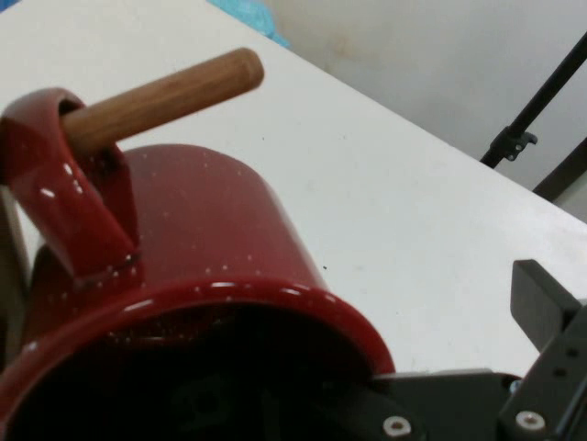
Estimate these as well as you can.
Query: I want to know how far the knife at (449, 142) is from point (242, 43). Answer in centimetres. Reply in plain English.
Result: I don't see a knife.
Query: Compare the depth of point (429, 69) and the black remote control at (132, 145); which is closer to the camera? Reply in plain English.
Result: No black remote control in view, so I can't say.
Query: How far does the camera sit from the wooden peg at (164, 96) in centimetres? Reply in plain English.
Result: The distance between the lens and the wooden peg at (164, 96) is 12.1 centimeters.
